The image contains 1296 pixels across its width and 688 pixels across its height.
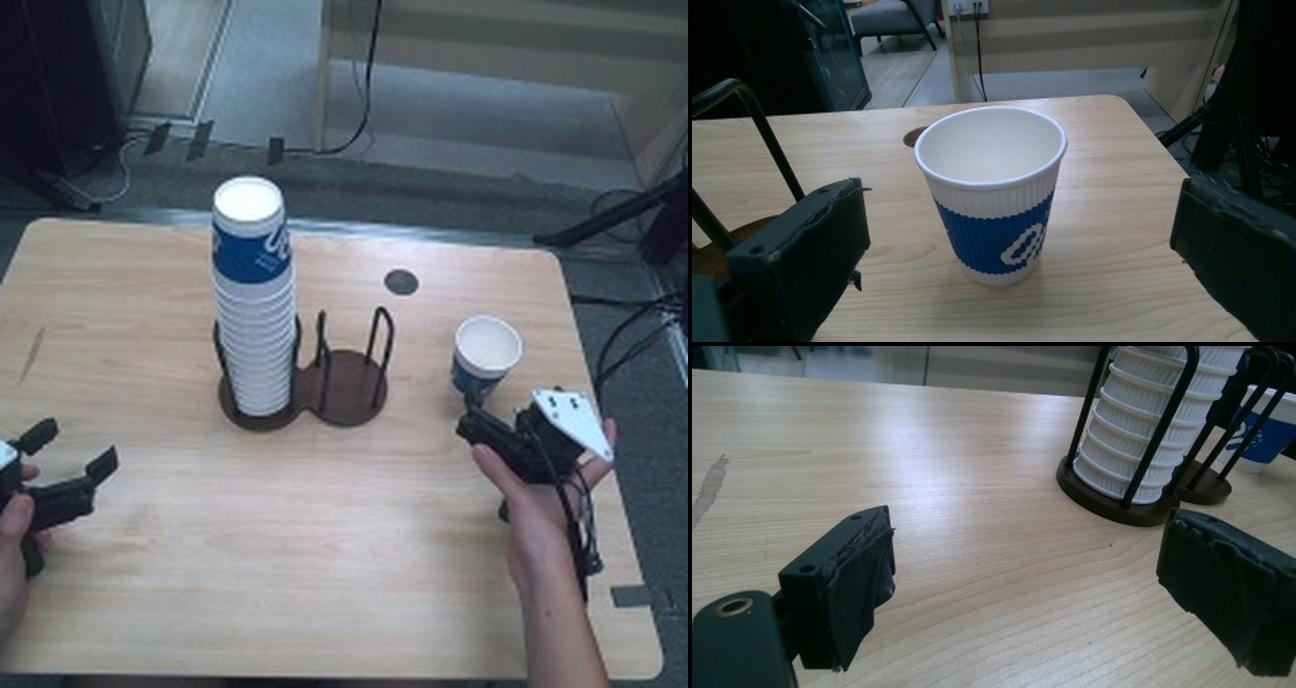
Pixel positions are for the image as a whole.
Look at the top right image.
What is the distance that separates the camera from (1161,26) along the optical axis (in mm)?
1341

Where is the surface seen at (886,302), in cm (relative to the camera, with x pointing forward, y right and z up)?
(19.0, -6.6, -8.2)

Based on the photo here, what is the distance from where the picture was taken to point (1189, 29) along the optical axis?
4.427 ft

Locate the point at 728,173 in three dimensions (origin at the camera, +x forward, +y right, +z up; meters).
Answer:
(0.322, -0.278, -0.003)

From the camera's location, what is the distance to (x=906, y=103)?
81.54 inches

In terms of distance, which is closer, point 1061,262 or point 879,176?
point 1061,262

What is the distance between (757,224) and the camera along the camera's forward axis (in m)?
0.24

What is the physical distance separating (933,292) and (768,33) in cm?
140.5

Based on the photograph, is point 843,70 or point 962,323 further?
point 843,70

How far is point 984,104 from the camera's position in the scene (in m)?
0.42

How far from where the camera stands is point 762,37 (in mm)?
1158

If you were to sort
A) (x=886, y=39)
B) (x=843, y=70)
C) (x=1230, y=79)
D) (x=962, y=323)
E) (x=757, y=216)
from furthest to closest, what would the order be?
(x=886, y=39), (x=843, y=70), (x=1230, y=79), (x=757, y=216), (x=962, y=323)

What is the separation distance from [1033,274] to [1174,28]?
60.76 inches

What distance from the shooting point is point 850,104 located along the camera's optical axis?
5.876 ft

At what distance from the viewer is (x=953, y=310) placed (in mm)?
183

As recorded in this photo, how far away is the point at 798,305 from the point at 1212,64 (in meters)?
1.78

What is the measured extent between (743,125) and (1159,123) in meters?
1.75
